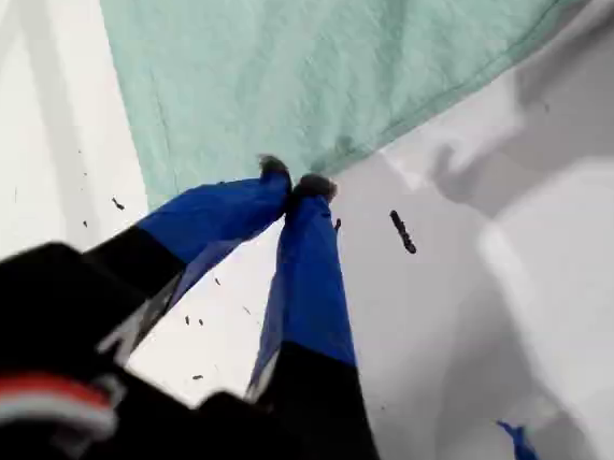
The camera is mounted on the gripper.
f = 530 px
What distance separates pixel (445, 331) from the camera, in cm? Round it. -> 17 cm
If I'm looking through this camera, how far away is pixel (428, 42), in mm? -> 165 mm
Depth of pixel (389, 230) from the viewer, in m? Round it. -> 0.18 m
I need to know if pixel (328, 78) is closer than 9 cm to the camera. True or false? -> false
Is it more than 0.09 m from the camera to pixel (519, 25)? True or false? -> true
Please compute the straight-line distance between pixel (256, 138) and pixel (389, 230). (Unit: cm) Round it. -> 7 cm
